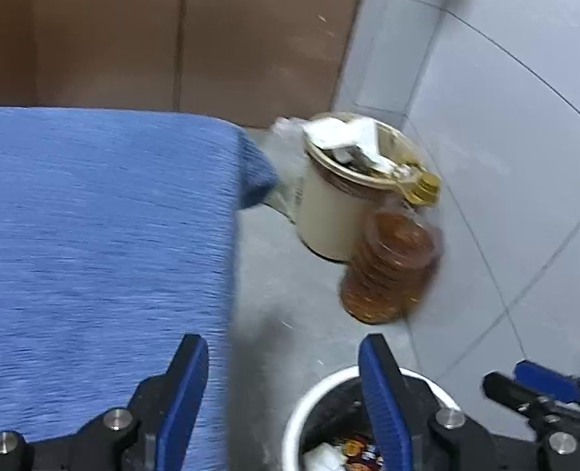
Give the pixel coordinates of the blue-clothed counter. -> [64, 256]
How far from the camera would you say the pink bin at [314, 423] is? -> Pink bin not found.
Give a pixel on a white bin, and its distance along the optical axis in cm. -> [296, 457], 38.1 cm
